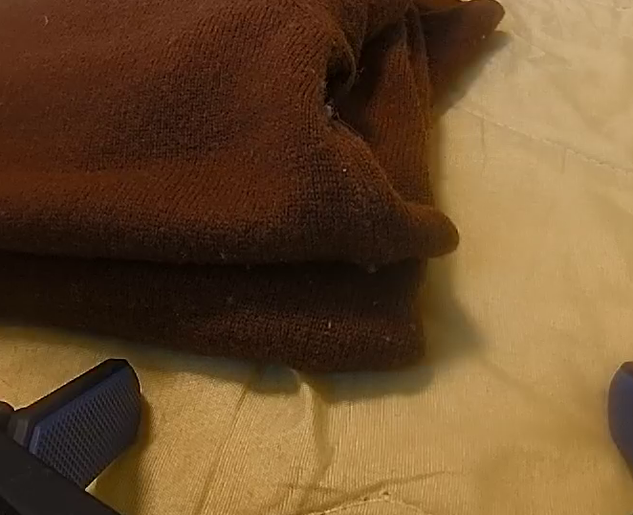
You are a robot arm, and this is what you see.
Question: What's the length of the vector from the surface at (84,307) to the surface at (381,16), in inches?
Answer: approx. 4.7in

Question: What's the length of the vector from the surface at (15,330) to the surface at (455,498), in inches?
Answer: approx. 4.3in

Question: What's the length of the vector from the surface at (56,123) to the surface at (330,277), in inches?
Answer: approx. 3.0in

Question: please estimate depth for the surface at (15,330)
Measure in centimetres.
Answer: approx. 16.4cm

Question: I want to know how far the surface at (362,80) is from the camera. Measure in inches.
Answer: approx. 7.4in

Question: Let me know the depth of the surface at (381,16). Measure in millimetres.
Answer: approx. 202mm

